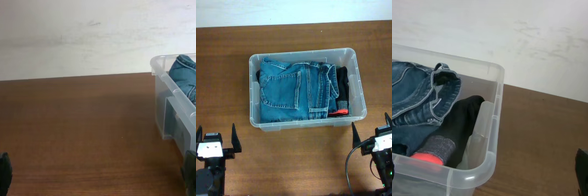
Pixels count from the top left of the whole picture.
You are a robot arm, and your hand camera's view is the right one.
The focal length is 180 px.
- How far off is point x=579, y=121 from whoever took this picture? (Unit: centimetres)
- Point x=579, y=121 is at a depth of 50.6 cm.
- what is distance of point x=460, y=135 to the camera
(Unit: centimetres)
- Point x=460, y=135 appears at a camera distance of 24.4 cm.
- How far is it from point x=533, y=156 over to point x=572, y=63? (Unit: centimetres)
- Going straight from point x=533, y=156 to point x=572, y=63 covers 35.9 cm.
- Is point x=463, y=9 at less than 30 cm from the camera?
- Nope.
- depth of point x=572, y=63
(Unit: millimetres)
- The range from the camera to point x=572, y=63 is 572 mm.
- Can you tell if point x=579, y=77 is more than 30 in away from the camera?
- Nope.
